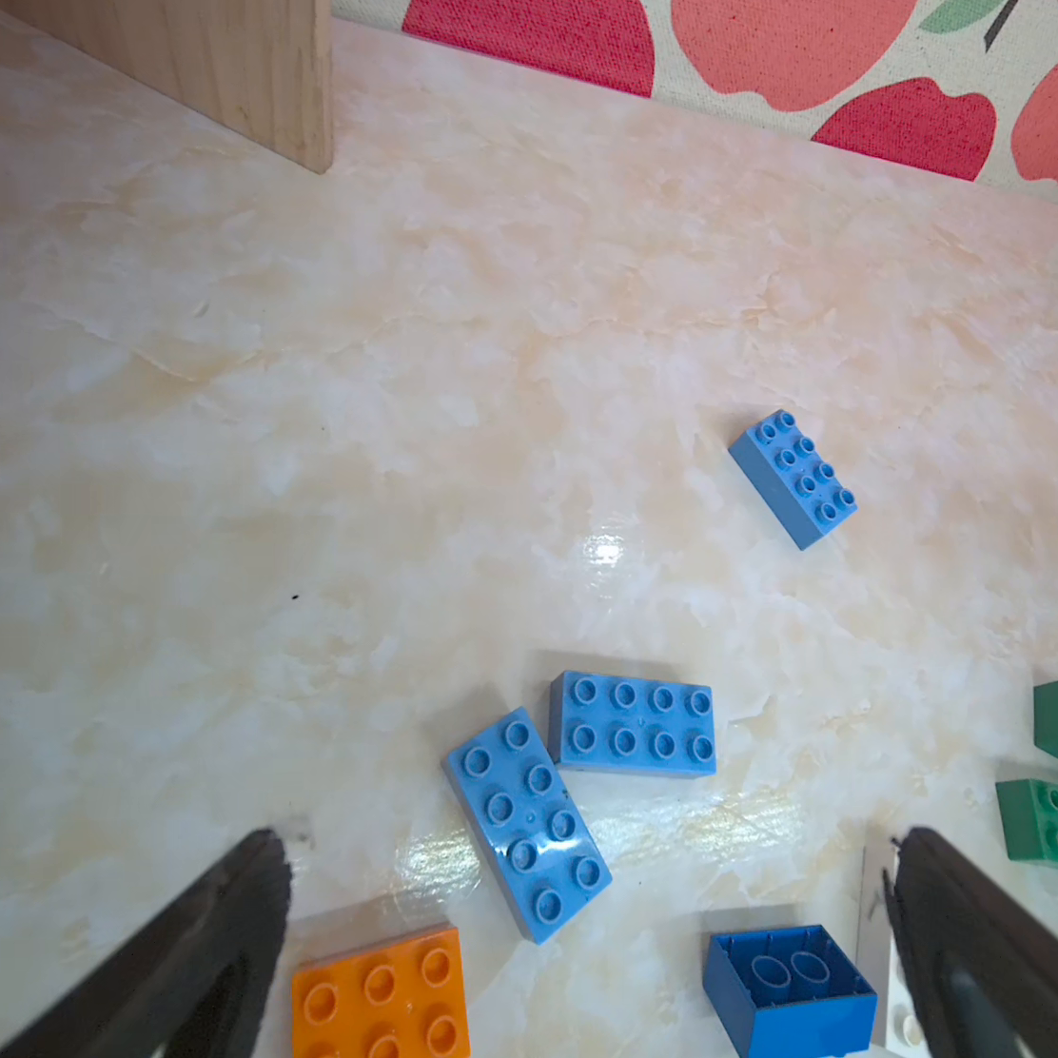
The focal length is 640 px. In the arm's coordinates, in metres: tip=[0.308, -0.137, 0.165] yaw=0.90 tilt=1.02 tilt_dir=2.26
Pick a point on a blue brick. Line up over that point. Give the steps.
Blue brick: at (547, 862)
Spot straight below the gripper: (456, 870)
Offset right in the picture ≈ 0.027 m
Offset up in the picture ≈ 0.001 m
Picture right, in the arm's axes = (cos(yaw), sin(yaw)) = (cos(0.90), sin(0.90)) = (0.622, 0.783)
Picture up, in the arm's axes = (-sin(yaw), cos(yaw)) = (-0.783, 0.622)
Move = offset right × picture right + offset up × picture up = 0.027 × (0.622, 0.783) + 0.001 × (-0.783, 0.622) = (0.016, 0.022) m
New position = tip + move = (0.308, -0.137) + (0.016, 0.022) = (0.324, -0.115) m
Distance to move = √(0.016² + 0.022²) = 0.027 m
Lined up before the move (within 0.02 m)? 0.027 ≥ 0.02, so no
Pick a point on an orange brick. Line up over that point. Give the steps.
Orange brick: at (382, 1001)
Spot straight below the gripper: (456, 870)
Offset right in the picture ≈ -0.021 m
Offset up in the picture ≈ -0.032 m
Picture right, in the arm's axes = (cos(yaw), sin(yaw)) = (cos(0.90), sin(0.90)) = (0.622, 0.783)
Picture up, in the arm's axes = (-sin(yaw), cos(yaw)) = (-0.783, 0.622)
Move = offset right × picture right + offset up × picture up = -0.021 × (0.622, 0.783) + (-0.032) × (-0.783, 0.622) = (0.012, -0.036) m
New position = tip + move = (0.308, -0.137) + (0.012, -0.036) = (0.320, -0.173) m
Distance to move = √(0.012² + (-0.036)²) = 0.038 m
Lined up before the move (within 0.02 m)? 0.038 ≥ 0.02, so no
